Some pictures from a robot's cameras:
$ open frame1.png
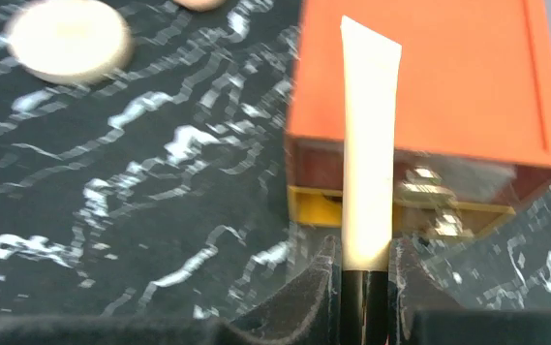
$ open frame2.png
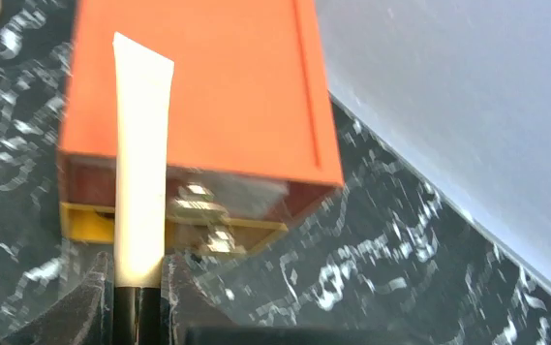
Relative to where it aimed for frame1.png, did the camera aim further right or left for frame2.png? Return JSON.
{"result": "right"}
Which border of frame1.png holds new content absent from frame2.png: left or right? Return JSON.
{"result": "left"}
